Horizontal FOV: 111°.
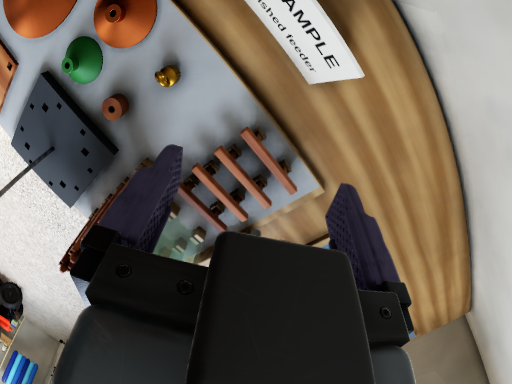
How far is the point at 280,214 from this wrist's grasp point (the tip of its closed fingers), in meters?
0.273

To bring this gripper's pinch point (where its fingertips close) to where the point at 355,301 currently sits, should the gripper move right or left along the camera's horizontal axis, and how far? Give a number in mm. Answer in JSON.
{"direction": "right", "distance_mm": 18}

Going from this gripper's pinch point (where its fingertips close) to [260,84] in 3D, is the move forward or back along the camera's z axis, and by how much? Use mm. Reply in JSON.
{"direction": "forward", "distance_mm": 163}

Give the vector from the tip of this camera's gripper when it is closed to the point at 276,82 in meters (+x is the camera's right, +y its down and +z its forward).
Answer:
(0.024, -0.135, 0.160)

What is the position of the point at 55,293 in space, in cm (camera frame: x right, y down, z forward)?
(-247.3, 125.2, 244.0)

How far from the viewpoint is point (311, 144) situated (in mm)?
365

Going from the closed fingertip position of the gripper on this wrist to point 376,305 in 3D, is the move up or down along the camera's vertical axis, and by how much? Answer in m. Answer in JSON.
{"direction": "down", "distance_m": 0.041}

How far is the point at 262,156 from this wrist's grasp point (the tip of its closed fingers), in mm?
169

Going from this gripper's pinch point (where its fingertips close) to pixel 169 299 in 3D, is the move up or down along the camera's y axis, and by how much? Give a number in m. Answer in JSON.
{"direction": "down", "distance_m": 0.032}

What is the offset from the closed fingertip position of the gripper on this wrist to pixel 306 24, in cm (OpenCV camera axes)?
(4.8, -15.9, 6.3)

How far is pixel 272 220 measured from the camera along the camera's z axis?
1.424 feet

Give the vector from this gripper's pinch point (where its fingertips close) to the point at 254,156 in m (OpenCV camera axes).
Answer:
(-0.004, -0.045, 0.210)

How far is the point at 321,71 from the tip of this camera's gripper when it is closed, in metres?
0.187

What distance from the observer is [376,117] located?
33.4 cm

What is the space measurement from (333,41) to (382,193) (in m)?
0.276

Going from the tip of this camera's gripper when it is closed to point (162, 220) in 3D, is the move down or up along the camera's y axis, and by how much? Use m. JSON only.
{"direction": "down", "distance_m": 0.019}

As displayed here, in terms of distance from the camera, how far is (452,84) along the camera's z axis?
248mm

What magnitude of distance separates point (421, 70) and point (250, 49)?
23.4 centimetres

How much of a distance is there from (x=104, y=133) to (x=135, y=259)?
14.40 inches

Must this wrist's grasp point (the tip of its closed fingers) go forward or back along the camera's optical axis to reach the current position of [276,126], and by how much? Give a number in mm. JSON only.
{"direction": "forward", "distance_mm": 183}
